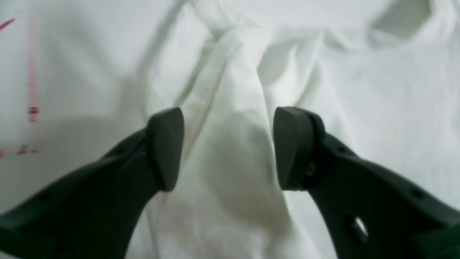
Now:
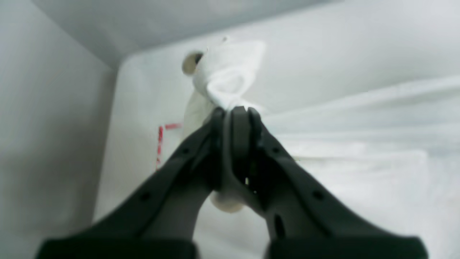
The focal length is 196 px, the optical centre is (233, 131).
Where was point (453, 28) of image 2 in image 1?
out of view
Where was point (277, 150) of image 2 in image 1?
on the gripper
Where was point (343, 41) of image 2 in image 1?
out of view
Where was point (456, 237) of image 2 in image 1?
[447, 141]
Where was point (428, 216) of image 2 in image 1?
[412, 116]
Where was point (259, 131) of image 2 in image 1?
on the gripper
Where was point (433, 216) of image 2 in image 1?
[419, 114]
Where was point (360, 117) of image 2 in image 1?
out of view
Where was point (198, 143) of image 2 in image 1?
on the gripper
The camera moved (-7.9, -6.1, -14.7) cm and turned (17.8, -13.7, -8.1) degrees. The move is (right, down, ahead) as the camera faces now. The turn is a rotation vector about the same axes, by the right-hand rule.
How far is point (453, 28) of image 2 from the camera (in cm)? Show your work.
Match in image 1: out of view, so can't triangulate
Depth ≈ 35.7 cm
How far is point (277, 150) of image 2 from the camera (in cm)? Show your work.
Match in image 1: it moves with the camera, so can't triangulate
Depth ≈ 8.6 cm
